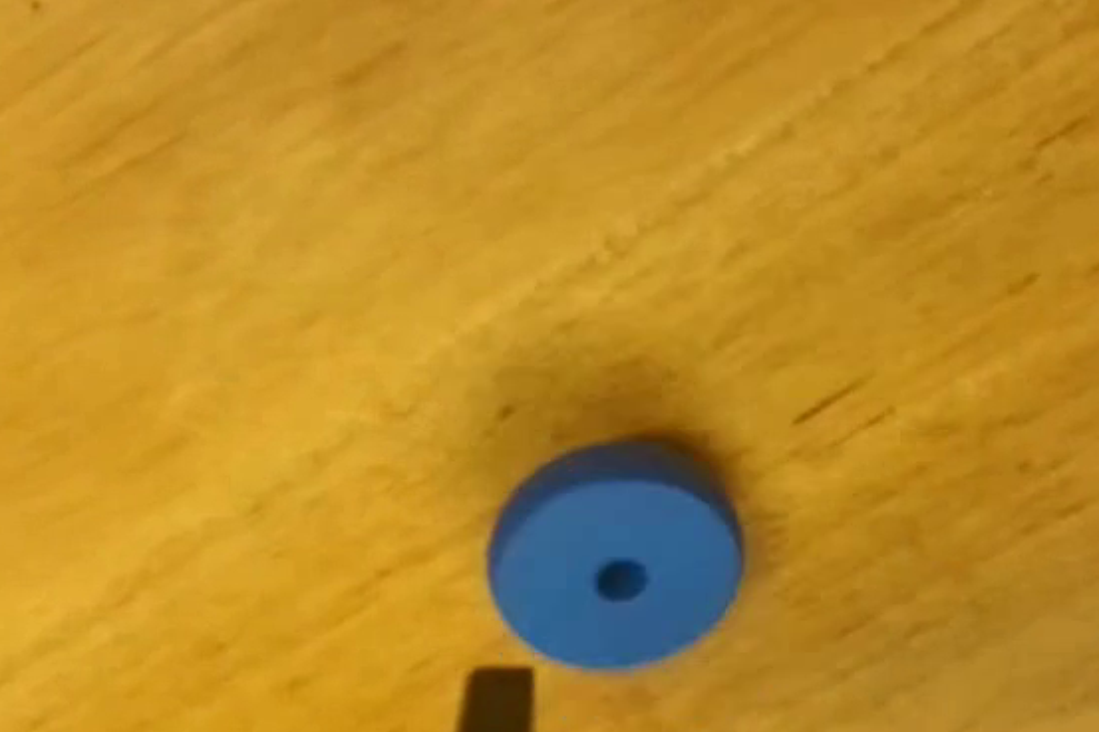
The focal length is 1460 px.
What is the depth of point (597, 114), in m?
0.20
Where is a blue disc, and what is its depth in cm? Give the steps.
Location: (621, 526)
Opposite edges: (489, 572), (739, 541)
Size in the image = sqrt((739 - 489)^2 + (572 - 541)^2) = 252 px
Physical size ≈ 3.7 cm
Depth = focal length * physical size / size in the image = 1460 * 3.7 / 252 = 21.4 cm
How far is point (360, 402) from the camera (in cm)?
22.4
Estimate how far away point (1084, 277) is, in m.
0.20
